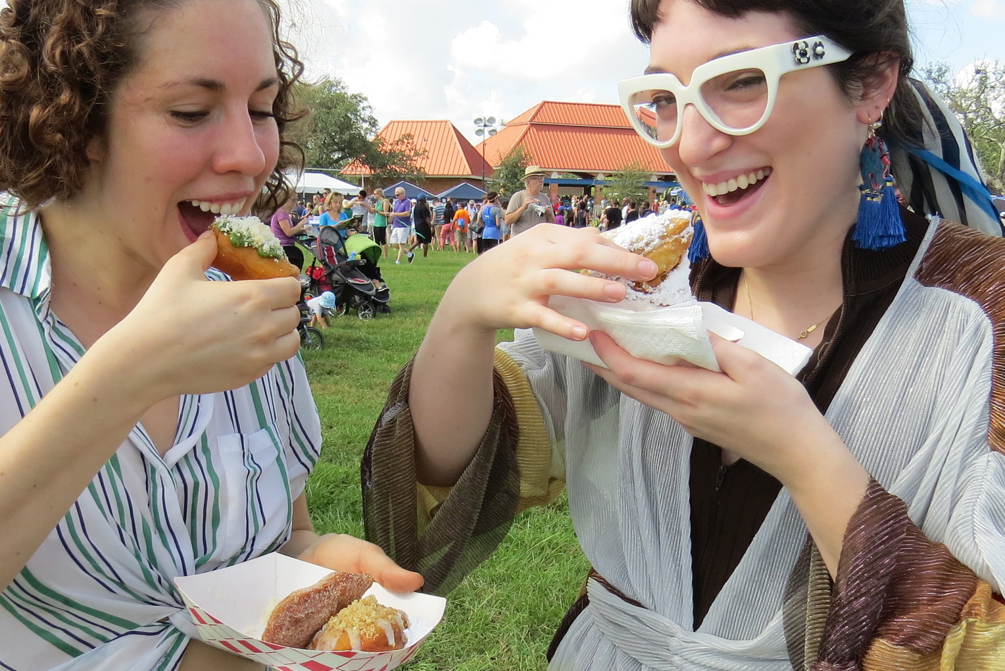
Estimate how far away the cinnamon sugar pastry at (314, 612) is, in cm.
163.6
